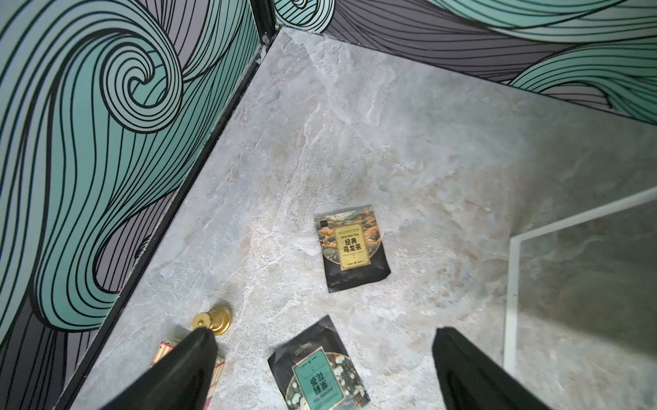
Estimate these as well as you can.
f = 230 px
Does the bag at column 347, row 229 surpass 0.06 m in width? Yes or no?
Yes.
